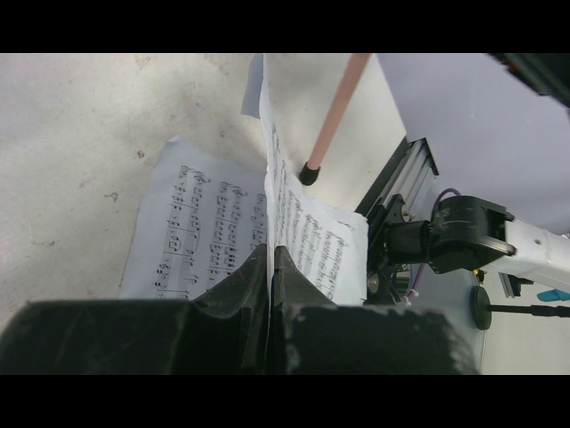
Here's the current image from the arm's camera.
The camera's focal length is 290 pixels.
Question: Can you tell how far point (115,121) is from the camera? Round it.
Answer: 20 centimeters

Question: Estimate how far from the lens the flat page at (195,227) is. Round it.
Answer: 23 centimeters

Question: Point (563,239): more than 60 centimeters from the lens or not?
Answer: No

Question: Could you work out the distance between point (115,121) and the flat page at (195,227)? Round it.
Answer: 9 centimeters

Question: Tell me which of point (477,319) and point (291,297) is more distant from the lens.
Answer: Point (477,319)

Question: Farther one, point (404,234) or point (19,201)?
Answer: Point (404,234)

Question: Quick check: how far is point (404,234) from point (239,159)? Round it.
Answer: 26 centimeters

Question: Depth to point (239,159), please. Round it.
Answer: 27 centimeters

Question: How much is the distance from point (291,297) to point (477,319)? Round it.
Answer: 83 centimeters

